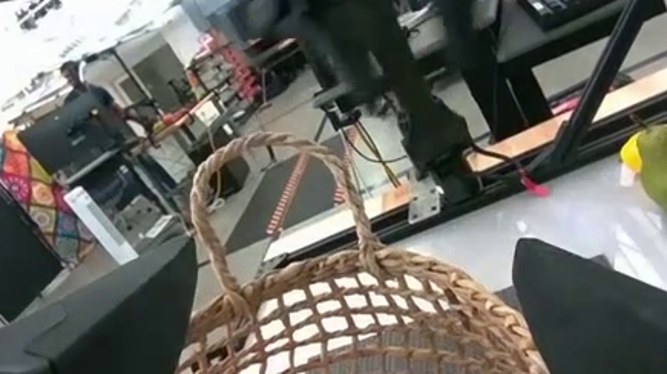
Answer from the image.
The spot at x=500, y=161 sits 72.5 centimetres from the camera.
The range from the camera to the spot at x=635, y=311 is 7.4 centimetres.
The spot at x=241, y=224 has a depth from the camera of 374.7 centimetres.
Relative to the camera, the spot at x=420, y=177 sits at a depth of 82.7 centimetres.
The spot at x=174, y=63 appears at a camera distance of 489.3 centimetres.
The spot at x=134, y=371 appears at a camera distance of 7.7 centimetres.
The spot at x=664, y=86 is at a depth of 69.0 centimetres.
